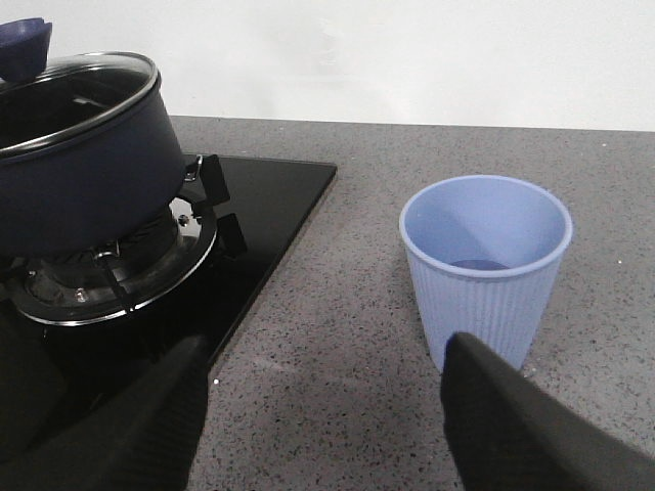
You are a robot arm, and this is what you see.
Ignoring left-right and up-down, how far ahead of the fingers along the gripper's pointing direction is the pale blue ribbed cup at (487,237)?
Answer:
7in
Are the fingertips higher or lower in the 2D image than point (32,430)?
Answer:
higher
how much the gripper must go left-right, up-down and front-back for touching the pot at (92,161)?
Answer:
left: 6in, up: 0in, forward: 9in
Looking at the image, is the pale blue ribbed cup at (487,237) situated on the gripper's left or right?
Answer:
right
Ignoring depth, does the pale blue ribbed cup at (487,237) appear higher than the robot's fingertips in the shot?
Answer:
yes
